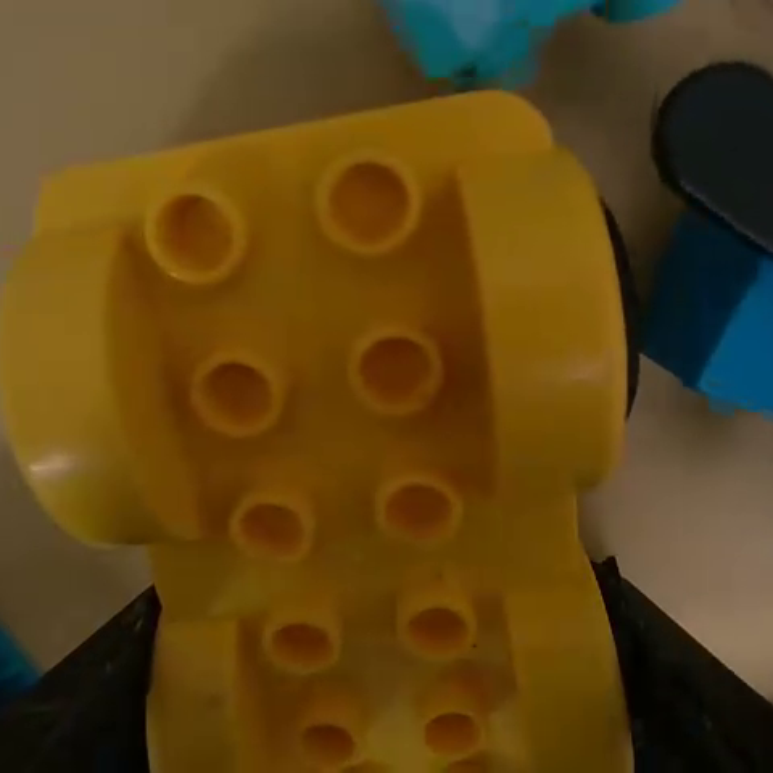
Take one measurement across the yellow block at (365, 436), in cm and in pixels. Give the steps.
Physical size ≈ 5.5 cm
Edge pixels: (10, 442), (623, 432)
Apparent size = √((623 - 10)² + (442 - 432)²) = 613 px
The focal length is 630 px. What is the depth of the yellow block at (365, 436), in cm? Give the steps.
Depth = focal length · physical size / apparent size = 630 · 5.5 / 613 = 5.7 cm
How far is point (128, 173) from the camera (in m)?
0.063
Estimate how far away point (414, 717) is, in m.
0.074
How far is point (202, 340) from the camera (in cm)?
6.1
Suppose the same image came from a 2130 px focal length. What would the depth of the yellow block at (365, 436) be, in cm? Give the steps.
Depth = focal length · physical size / apparent size = 2130 · 5.5 / 613 = 19.1 cm
